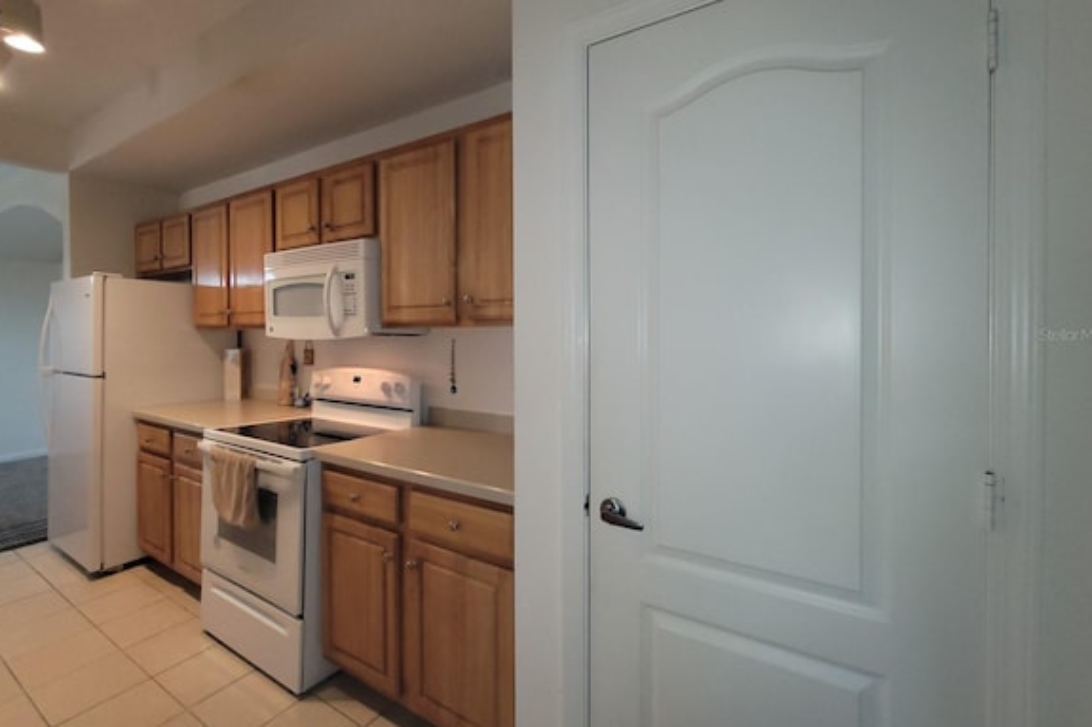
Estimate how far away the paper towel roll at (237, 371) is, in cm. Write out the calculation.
Edge pixels: (236, 347), (236, 401)
Real size ≈ 35.1 cm
Size in pixels = 401 - 347 = 54 px
Focal length ≈ 480 px
Distance from the camera = focal length · real size / size in pixels = 480 · 35.1 / 54 = 312.0 cm
